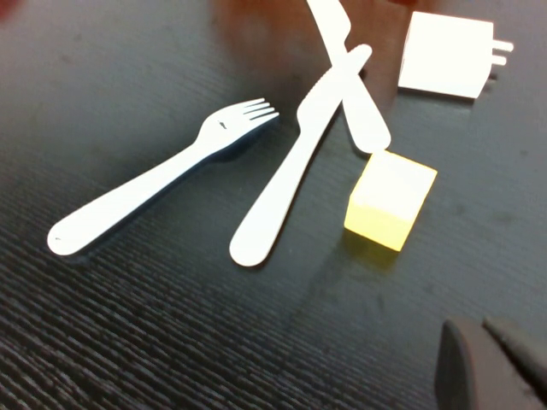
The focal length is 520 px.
> Depth to the spot at [372, 292], please.
about 27.8 cm
> How far away does the spot at [530, 112] sit from the point where this was shot?
about 33.3 cm
> What depth would a depth sensor at the camera report for the spot at [500, 129]?
about 32.7 cm
> Estimate the distance between the camera and the spot at [497, 97].
about 33.9 cm
> How far away does the spot at [369, 127] sit from the point where this was shot?
about 32.5 cm
> Depth estimate for the spot at [46, 84], please.
about 34.0 cm
> how far away is the spot at [407, 104] from the camera in this shot
about 33.6 cm
> how far apart the spot at [497, 97] and the spot at [46, 84]
about 29.2 cm
